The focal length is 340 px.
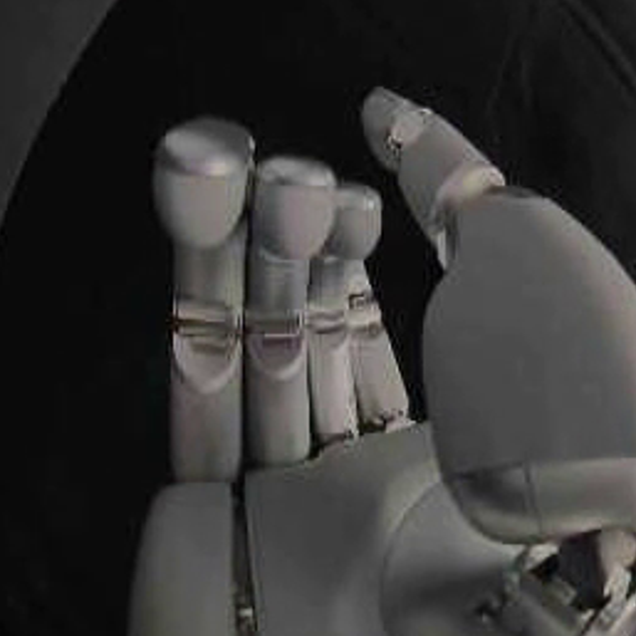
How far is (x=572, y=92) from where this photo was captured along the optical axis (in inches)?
24.18

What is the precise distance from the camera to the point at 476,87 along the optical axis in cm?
58.4

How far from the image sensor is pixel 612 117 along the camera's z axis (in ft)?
2.091

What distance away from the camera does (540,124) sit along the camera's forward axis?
61.8 centimetres

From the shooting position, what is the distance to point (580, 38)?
1.927 feet

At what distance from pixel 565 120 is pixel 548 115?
7.0 centimetres

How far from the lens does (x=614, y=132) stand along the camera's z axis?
0.645 m

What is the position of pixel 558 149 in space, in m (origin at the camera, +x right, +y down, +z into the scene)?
(0.593, -0.328, 0.633)

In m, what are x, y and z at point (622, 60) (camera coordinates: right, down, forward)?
(0.949, -0.641, 0.607)

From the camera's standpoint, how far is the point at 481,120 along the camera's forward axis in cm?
59.7

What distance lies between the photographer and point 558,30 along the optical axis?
0.579 meters

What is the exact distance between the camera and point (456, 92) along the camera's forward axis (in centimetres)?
58.0

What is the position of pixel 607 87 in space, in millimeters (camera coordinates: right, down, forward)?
(845, -533, 620)
